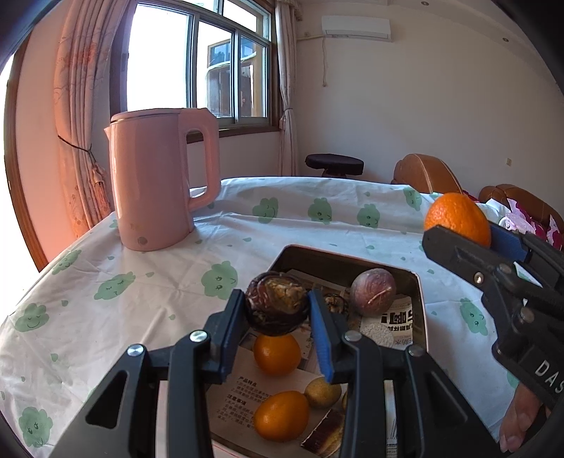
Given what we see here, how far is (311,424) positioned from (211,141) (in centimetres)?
35.8

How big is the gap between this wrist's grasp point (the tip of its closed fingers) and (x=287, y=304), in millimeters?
26

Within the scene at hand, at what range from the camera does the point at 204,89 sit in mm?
1210

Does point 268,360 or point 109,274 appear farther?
point 109,274

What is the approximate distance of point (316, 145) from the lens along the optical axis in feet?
7.66

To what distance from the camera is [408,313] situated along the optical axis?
17.7cm

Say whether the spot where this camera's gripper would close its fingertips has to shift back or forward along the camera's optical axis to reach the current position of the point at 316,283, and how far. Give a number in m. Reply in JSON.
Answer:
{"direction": "forward", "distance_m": 0.109}

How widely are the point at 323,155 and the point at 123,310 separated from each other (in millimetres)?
2239

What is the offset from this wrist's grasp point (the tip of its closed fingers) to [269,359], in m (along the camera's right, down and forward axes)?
(-0.005, 0.050, 0.007)

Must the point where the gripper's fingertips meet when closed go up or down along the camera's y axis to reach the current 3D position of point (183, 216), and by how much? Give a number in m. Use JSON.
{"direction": "up", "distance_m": 0.075}

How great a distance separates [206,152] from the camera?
301 millimetres

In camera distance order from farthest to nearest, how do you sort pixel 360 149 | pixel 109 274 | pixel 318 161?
pixel 360 149 → pixel 318 161 → pixel 109 274

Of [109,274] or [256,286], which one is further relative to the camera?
[109,274]

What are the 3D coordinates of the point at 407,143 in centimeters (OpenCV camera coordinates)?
(145.6, -108.6, 188.9)

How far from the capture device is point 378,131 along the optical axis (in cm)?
198.2

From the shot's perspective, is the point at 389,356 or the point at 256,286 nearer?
the point at 389,356

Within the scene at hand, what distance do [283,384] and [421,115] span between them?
104.27 inches

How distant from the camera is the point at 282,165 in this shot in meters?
2.30

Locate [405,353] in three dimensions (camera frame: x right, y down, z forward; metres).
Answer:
(0.050, 0.043, 0.064)

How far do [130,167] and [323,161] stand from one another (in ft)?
6.19

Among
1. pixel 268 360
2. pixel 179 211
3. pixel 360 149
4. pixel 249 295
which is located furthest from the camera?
pixel 360 149

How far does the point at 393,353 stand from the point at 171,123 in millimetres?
337

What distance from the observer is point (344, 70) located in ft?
5.80

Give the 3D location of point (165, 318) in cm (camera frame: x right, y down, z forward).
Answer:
(-11.3, 8.0, 19.0)

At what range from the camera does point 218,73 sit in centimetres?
127.0

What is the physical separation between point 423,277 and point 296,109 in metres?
2.49

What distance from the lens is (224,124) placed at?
1481 mm
